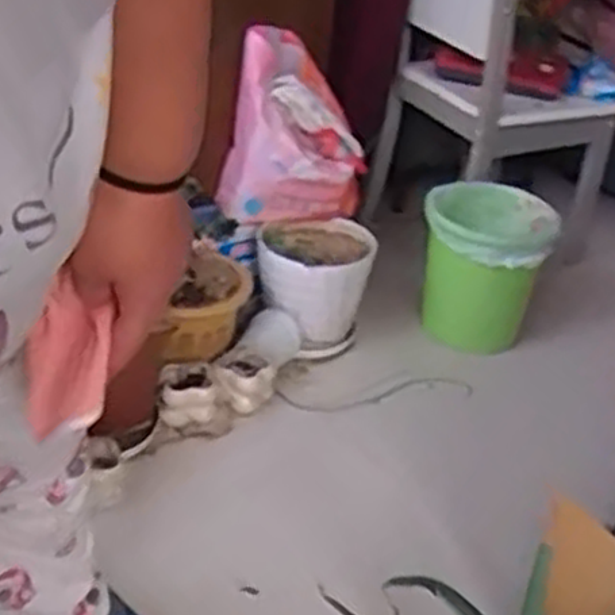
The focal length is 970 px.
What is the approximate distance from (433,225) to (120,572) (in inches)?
35.63

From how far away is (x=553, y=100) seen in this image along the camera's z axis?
2.14 m

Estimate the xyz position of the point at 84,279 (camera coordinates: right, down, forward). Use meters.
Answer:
(-0.132, -0.017, 0.575)

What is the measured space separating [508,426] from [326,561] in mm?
480

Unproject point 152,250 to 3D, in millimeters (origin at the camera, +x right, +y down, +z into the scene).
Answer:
(-91, -33, 566)

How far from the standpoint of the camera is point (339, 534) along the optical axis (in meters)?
1.46

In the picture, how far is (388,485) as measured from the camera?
1572mm

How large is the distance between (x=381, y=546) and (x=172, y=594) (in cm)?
31.2

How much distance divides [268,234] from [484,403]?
518 millimetres

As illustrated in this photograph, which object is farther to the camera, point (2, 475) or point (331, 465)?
point (331, 465)

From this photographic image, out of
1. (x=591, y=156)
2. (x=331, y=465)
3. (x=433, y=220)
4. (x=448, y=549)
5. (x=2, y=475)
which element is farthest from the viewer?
(x=591, y=156)

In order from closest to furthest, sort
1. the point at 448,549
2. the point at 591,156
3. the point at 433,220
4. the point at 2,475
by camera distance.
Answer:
the point at 2,475, the point at 448,549, the point at 433,220, the point at 591,156

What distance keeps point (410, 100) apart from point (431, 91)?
0.261 ft

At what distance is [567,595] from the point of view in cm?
120.4

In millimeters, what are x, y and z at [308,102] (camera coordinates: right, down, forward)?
(3, -399, 1870)

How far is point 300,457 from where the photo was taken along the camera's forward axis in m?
1.62

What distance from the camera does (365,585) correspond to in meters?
1.36

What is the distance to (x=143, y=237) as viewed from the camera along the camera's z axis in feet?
1.82

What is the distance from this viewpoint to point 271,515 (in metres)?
1.50

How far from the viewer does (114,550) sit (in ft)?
4.60

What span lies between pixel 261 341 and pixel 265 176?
333 millimetres

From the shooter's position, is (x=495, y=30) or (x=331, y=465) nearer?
(x=331, y=465)
